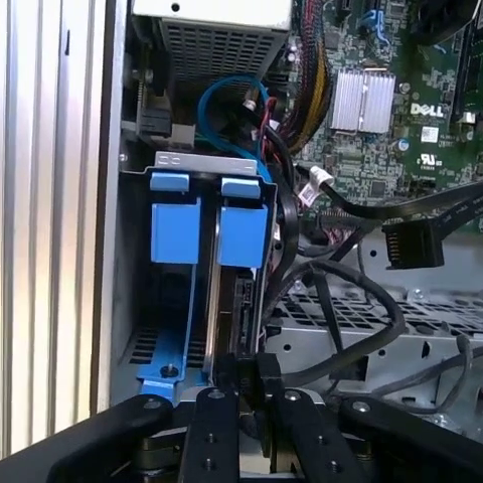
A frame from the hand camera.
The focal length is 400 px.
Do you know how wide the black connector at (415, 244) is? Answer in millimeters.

About 15 mm, judging by the image.

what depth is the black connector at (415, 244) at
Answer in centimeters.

About 11.3 cm from the camera.

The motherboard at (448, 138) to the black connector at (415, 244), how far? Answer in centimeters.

It's about 24.7 cm.

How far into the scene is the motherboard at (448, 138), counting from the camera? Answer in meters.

Looks like 0.308 m.

